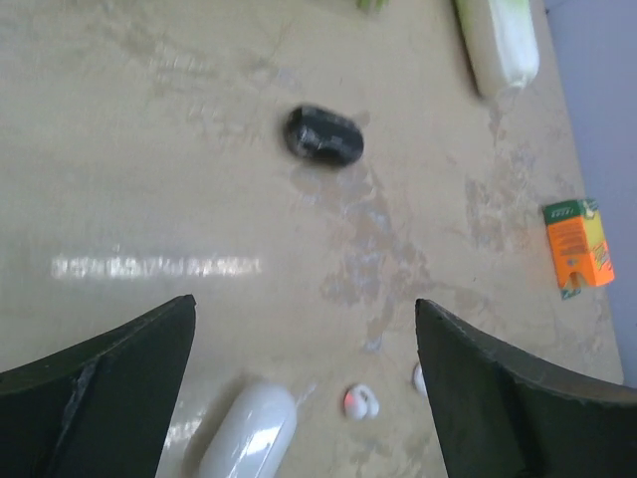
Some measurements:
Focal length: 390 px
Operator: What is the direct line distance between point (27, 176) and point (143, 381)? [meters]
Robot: 0.138m
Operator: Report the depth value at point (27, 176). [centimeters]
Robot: 18.1cm
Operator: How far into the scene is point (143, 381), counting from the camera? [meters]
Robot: 0.104m
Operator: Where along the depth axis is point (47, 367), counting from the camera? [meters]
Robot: 0.078m
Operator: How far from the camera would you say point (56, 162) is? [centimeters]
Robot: 18.9cm
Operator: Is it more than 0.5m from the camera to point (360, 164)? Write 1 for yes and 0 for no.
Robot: 0
